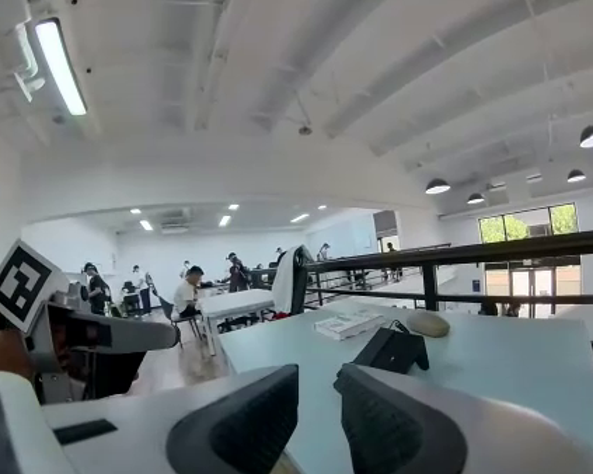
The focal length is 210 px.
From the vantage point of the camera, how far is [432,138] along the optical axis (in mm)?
4064

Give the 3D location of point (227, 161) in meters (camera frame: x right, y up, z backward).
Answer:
(-1.194, 1.310, -3.574)

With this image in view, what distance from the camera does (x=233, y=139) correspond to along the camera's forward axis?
3.642 metres

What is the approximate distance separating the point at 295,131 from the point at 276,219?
2.676 m

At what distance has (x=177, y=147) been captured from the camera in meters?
3.246

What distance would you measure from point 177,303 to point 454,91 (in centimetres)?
605.7

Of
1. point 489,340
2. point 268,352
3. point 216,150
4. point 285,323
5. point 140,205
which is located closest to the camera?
point 489,340

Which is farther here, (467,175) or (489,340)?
(467,175)

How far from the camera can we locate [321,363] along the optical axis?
1.740 ft

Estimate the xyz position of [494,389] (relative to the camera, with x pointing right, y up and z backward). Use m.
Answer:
(0.377, -0.283, -0.241)

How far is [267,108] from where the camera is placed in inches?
129.59

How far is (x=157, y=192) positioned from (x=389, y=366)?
3.723m

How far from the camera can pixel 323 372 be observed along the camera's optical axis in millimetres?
482

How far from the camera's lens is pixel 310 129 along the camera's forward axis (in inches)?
116.94

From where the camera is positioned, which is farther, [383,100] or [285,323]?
[383,100]

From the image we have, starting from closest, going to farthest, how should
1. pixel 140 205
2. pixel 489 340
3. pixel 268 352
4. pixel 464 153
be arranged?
pixel 489 340, pixel 268 352, pixel 140 205, pixel 464 153

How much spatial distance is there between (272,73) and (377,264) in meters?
2.956

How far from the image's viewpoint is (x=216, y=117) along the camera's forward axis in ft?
10.544

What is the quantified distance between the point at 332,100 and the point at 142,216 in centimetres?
550.2

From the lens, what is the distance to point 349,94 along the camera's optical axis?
10.859ft

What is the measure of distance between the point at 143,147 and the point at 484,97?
5966 mm

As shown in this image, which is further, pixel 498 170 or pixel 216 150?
pixel 498 170

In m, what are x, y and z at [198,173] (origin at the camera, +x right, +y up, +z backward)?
(-1.624, 1.073, -3.355)
